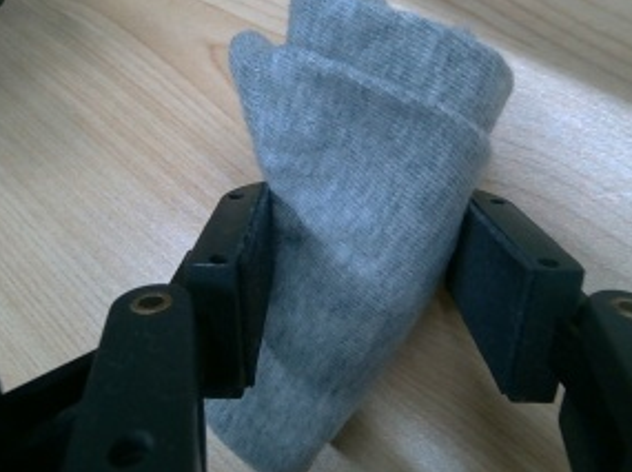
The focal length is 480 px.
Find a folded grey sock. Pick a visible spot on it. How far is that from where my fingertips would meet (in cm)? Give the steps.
Where the fingertips would meet: pixel (358, 236), depth ≈ 11.2 cm
Folded grey sock: pixel (373, 196), depth ≈ 8.3 cm
Forward = object depth − fingertip depth = 8.3 − 11.2 = -2.9 cm
Right of the fingertips ≈ 0.0 cm
Down from the fingertips ≈ -0.9 cm
Total distance = √(forward² + right² + down²) = √((-2.9)² + 0.0² + (-0.9)²) = 3.0 cm
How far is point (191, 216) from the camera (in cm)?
13.7
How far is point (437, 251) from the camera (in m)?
0.084
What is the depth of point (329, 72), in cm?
8.2
